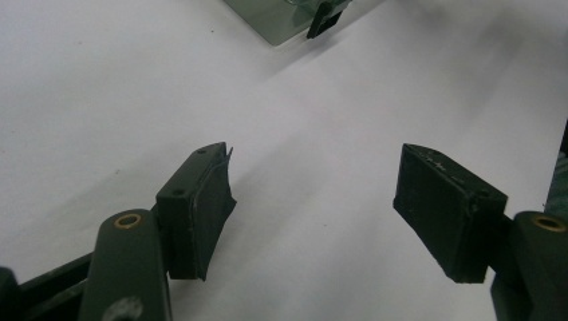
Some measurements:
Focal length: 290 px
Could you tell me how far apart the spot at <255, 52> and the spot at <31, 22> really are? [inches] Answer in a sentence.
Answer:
The distance separating the spot at <255, 52> and the spot at <31, 22> is roughly 4 inches.
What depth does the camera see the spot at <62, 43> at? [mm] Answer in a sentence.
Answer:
From where the picture was taken, the spot at <62, 43> is about 131 millimetres away.
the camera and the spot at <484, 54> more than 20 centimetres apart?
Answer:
Yes.
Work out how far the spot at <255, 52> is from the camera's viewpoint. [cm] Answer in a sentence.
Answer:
The range from the camera to the spot at <255, 52> is 17 centimetres.
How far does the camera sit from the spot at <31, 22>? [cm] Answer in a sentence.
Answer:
The range from the camera to the spot at <31, 22> is 13 centimetres.
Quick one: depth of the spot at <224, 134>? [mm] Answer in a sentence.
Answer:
The spot at <224, 134> sits 139 millimetres from the camera.
